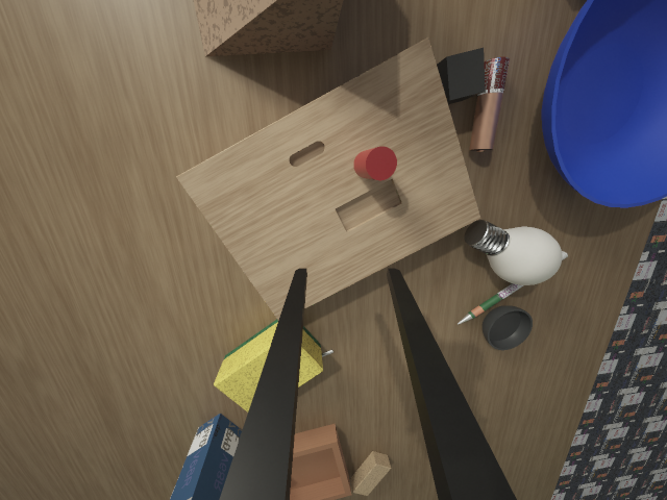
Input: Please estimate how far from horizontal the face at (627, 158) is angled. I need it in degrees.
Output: 38
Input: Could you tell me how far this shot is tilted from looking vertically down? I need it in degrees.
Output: 20
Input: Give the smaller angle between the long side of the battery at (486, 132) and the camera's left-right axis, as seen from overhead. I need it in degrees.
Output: 90
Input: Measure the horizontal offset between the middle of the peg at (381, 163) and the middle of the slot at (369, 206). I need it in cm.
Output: 3.1
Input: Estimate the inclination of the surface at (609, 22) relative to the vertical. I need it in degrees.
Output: 58
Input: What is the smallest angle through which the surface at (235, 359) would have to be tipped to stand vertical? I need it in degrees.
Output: 0
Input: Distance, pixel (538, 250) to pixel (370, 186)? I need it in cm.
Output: 15.2
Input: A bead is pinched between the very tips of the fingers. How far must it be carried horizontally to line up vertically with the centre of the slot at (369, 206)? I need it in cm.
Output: 3.7
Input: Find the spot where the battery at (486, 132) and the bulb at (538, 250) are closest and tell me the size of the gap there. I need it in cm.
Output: 5.9
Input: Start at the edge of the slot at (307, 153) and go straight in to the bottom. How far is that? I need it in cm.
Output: 0.4
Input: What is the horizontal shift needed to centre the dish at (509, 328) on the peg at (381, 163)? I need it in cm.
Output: 24.8
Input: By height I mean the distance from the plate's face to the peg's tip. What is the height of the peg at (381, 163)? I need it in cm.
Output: 3.7
